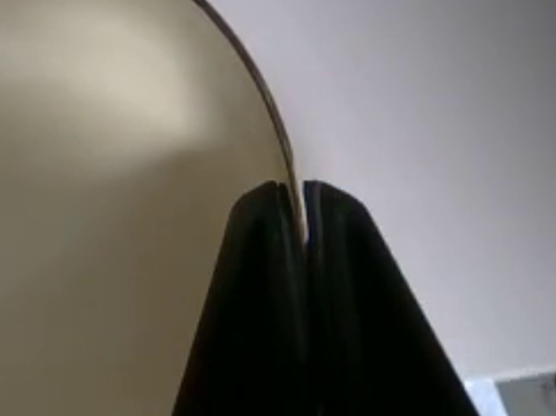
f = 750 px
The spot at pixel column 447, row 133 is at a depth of 8 inches.
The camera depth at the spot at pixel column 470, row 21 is 8 inches.
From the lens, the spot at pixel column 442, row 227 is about 8 inches away.
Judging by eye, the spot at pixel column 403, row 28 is 8 inches from the camera.
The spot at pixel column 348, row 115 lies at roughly 8 inches from the camera.
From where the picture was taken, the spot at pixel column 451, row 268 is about 8 inches away.
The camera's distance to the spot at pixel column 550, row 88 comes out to 8 inches.
